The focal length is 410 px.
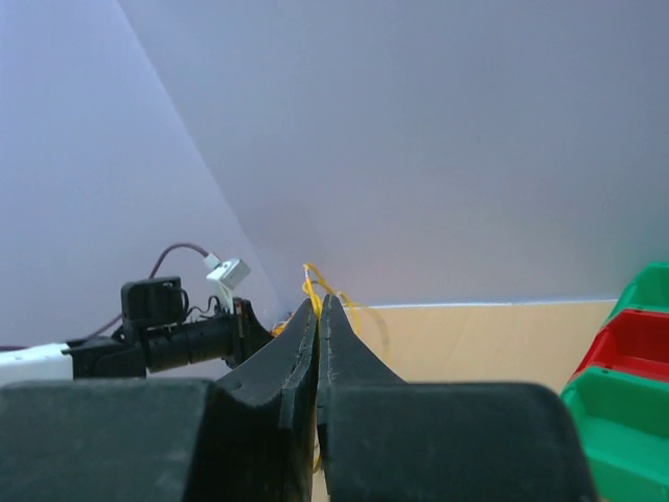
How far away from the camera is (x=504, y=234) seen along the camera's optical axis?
739 millimetres

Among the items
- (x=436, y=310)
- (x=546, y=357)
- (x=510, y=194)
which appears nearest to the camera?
(x=546, y=357)

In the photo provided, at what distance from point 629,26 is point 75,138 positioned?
91.4cm

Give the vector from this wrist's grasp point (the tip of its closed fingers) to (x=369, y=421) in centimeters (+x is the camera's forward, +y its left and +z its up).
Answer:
(-11.7, -0.8, 0.6)

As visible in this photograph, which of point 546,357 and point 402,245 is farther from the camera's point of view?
point 402,245

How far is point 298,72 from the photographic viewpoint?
2.517ft

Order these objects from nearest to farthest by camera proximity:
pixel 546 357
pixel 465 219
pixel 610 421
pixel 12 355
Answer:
pixel 12 355 → pixel 610 421 → pixel 546 357 → pixel 465 219

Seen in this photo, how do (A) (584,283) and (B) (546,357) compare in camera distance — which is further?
(A) (584,283)

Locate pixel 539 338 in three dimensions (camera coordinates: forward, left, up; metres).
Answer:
(0.671, -0.333, -0.138)

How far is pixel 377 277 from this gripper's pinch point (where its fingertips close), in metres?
0.813

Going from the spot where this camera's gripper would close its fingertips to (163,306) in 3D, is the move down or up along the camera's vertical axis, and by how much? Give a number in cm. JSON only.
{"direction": "down", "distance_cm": 4.7}

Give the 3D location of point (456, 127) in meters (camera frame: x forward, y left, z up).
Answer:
(0.680, -0.198, 0.210)

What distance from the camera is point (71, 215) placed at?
0.774m

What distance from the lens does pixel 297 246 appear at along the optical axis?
1.037 meters

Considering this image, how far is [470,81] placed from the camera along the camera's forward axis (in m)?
0.629

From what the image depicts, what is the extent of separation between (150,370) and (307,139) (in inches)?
20.99

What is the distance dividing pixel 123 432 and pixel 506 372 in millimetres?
685

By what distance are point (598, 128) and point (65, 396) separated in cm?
70.0

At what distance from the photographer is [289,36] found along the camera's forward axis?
0.736 meters

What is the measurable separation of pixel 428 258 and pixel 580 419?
0.416m

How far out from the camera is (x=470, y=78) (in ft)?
2.059

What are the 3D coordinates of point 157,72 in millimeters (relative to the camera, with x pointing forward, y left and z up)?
(948, 415, 420)

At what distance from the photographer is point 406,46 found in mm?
647

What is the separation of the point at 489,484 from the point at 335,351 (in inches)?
2.60

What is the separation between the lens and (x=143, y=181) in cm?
88.9

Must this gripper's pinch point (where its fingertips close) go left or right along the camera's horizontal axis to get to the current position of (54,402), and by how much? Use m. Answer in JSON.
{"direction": "left", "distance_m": 0.018}
